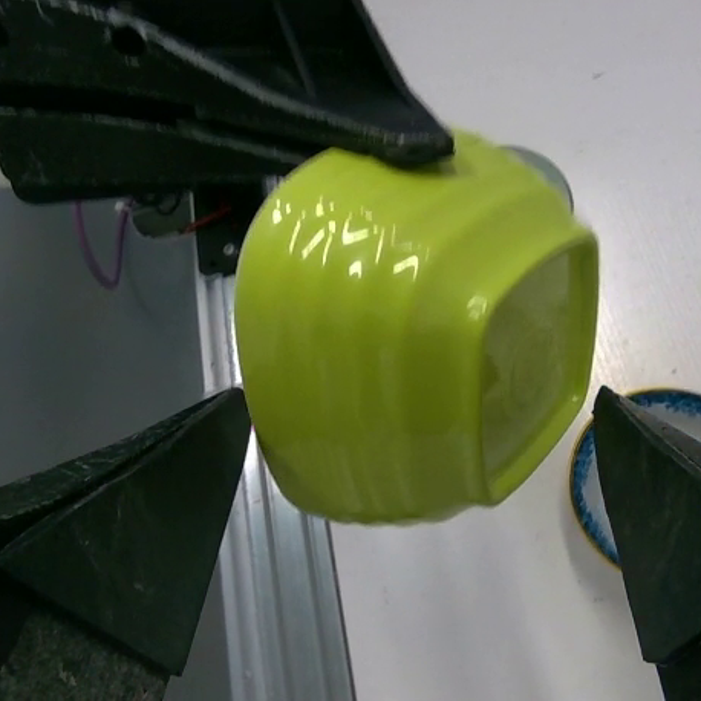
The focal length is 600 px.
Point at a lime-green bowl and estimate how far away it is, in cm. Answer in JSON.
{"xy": [418, 303], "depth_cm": 11.4}
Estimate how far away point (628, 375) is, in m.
0.451
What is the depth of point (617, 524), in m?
0.128
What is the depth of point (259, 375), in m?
0.127
